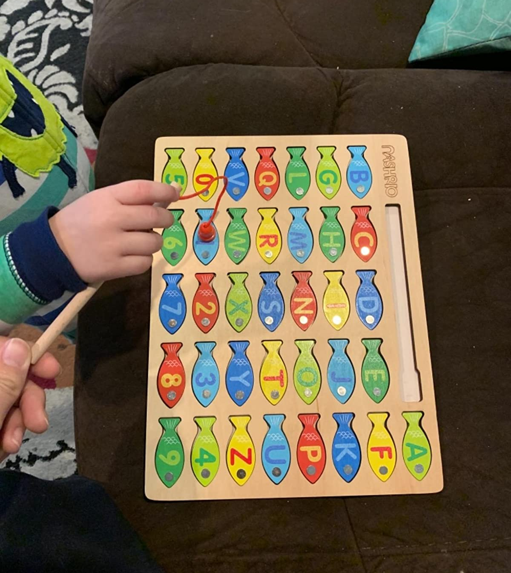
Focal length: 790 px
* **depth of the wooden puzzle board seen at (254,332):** 26 in.
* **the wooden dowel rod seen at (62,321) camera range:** 22 in.
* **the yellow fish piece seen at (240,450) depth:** 25 in.
